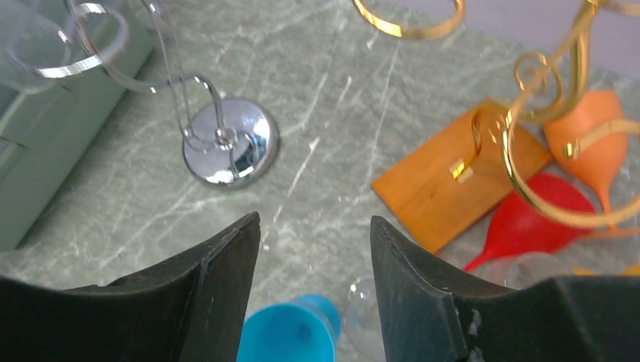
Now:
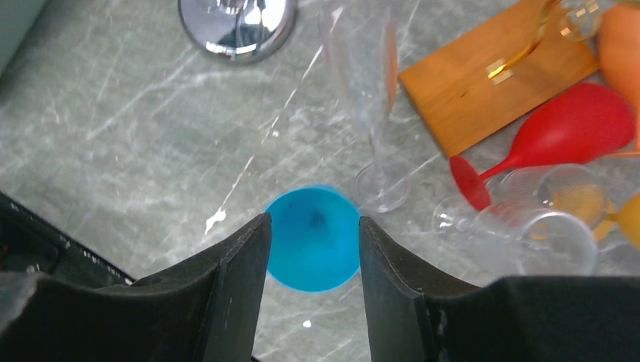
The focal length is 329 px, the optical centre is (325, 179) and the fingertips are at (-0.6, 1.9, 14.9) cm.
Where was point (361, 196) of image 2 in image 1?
[349, 302]
